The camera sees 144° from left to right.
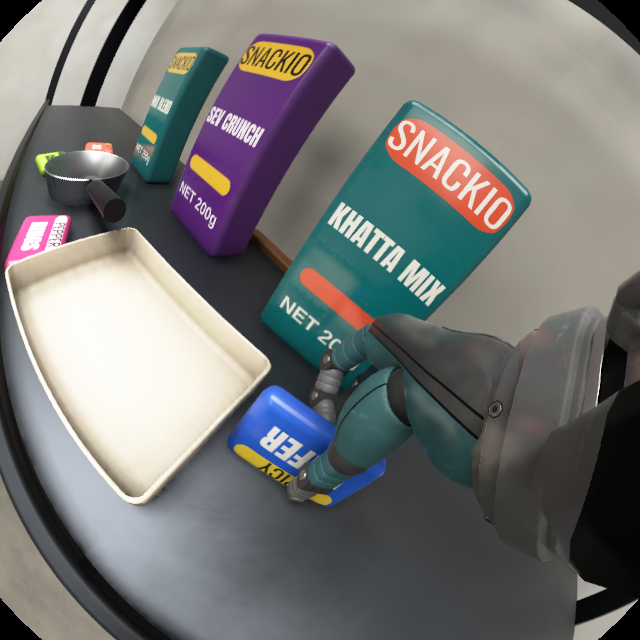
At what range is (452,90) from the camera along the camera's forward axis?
0.240 m

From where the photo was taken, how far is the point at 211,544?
99 mm

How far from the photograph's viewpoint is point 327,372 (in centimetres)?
16.4

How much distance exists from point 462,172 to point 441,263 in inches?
2.71

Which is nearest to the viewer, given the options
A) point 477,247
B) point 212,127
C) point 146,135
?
point 477,247

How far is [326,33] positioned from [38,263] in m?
0.607

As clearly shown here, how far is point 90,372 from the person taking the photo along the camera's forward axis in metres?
0.122

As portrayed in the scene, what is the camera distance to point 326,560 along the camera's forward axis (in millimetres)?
122

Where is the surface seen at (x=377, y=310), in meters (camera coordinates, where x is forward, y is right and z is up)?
(0.202, 0.046, 0.008)

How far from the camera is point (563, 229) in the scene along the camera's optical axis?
22.8 centimetres

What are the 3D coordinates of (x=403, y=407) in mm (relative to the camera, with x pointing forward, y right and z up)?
(80, 28, -30)

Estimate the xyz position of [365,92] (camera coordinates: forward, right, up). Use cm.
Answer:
(30.5, 7.7, 38.3)

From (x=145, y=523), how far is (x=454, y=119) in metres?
0.537

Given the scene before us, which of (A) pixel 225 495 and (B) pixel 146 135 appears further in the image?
(B) pixel 146 135

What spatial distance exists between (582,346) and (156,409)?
0.200m

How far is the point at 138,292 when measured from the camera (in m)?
0.189

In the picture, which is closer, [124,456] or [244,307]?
[124,456]

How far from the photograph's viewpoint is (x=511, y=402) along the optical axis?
0.040 metres

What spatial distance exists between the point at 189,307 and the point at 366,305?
5.89 inches

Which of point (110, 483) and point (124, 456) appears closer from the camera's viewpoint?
point (110, 483)

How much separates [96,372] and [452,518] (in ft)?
1.183

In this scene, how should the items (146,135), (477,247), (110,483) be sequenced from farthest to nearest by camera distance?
1. (146,135)
2. (477,247)
3. (110,483)

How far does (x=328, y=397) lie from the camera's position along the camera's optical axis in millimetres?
162
